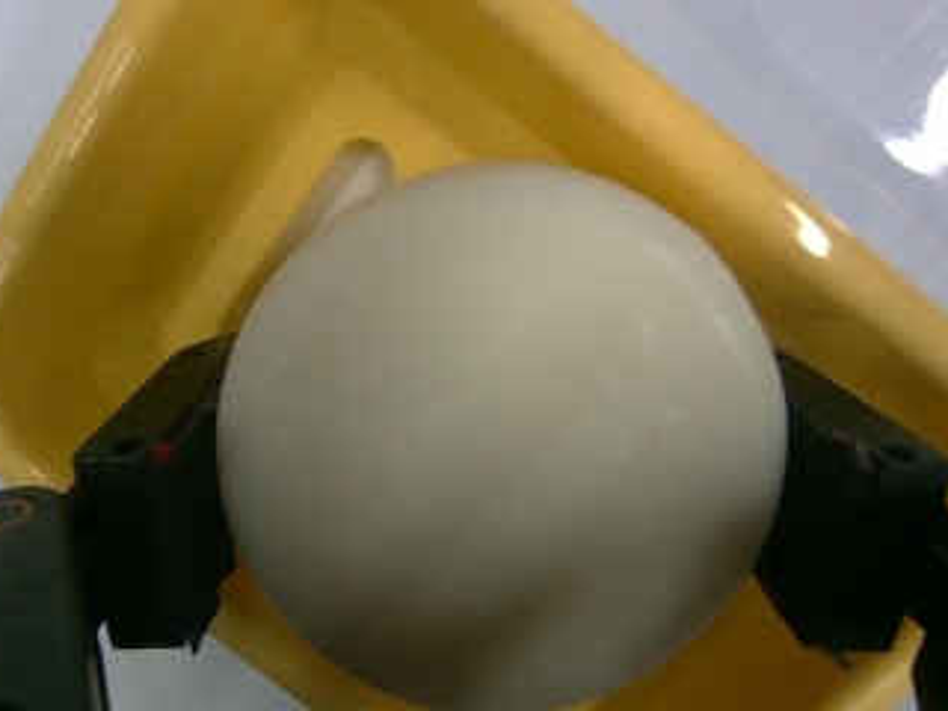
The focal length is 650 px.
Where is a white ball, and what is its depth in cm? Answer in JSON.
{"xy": [502, 422], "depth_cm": 6.9}
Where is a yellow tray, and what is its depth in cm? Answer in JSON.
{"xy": [226, 93], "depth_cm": 9.4}
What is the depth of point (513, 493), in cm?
7.0
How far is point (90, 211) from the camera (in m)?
0.09
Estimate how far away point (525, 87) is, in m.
0.08
